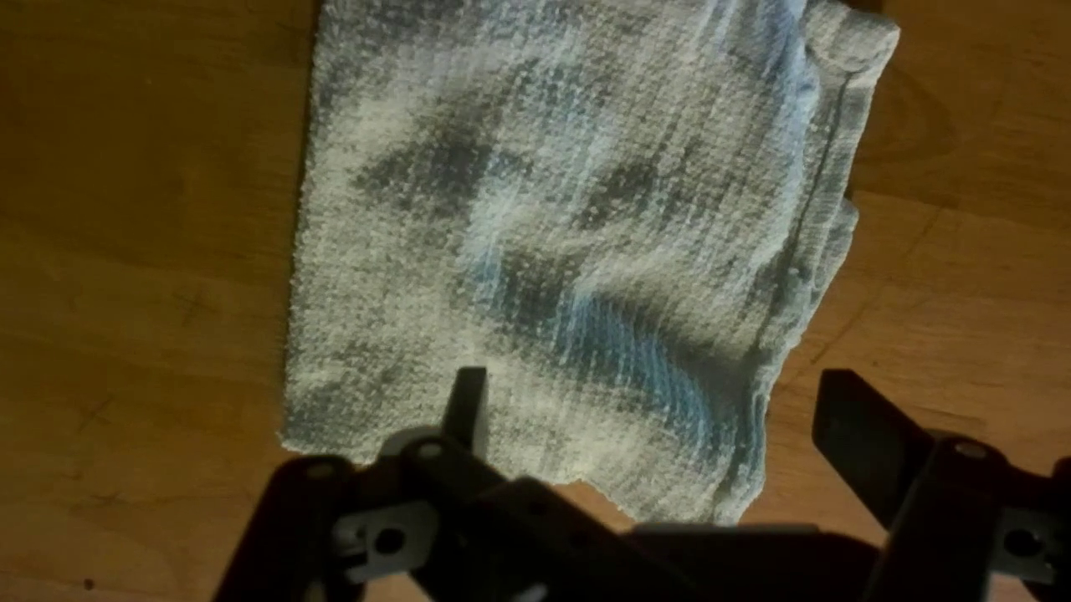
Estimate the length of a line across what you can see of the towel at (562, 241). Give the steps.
Real span ≈ 18.5 cm
Endpoints: (299, 215), (836, 270)
Apparent span = sqrt((836 - 299)^2 + (270 - 215)^2) = 540 px
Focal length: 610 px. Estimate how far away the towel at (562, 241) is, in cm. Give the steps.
Depth = focal length * real span / apparent span = 610 * 18.5 / 540 = 20.9 cm
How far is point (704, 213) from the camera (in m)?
0.20
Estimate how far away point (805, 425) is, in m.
0.25
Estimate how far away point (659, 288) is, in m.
0.21
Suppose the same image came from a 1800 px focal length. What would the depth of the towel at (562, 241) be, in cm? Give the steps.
Depth = focal length * real span / apparent span = 1800 * 18.5 / 540 = 61.7 cm
